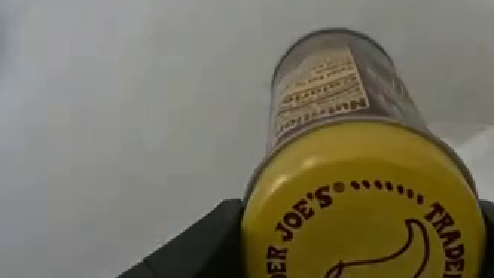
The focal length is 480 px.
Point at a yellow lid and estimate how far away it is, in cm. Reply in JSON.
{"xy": [363, 228], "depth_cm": 9.1}
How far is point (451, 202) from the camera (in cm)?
8.9
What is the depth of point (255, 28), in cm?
23.3
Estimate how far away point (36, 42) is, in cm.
25.9
